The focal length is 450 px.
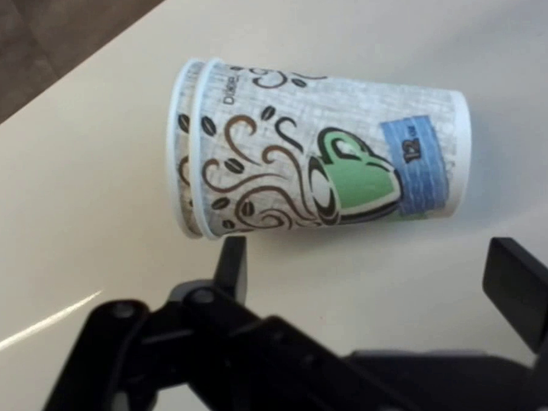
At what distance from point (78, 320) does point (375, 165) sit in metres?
0.27

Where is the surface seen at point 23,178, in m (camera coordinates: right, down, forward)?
(-0.178, -0.019, 0.319)

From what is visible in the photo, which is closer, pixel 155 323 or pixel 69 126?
pixel 155 323

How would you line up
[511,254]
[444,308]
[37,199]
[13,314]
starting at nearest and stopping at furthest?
1. [511,254]
2. [444,308]
3. [37,199]
4. [13,314]

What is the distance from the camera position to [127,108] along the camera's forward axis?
11.25 inches

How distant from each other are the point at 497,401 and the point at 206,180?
133 millimetres

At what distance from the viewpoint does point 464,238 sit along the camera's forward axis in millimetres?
255

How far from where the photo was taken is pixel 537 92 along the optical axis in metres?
0.23

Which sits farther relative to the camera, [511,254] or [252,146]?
[252,146]

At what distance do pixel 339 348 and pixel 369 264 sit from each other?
0.207 ft

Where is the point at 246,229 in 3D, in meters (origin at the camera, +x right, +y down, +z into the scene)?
(-0.013, 0.011, 0.203)

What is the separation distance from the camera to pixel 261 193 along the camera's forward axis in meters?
0.19

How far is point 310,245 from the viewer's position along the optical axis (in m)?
0.28

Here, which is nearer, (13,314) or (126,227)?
(126,227)

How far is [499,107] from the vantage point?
234 millimetres

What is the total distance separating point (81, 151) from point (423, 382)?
0.908 ft

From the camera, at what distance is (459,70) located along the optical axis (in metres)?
0.23

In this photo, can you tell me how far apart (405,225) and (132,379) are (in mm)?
201

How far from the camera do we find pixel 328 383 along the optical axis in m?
0.08

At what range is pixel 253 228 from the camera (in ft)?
0.66

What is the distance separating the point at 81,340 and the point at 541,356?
3.74 inches

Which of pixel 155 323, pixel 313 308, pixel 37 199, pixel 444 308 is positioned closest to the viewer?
pixel 155 323

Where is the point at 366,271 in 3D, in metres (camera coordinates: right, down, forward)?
(0.057, 0.041, 0.274)
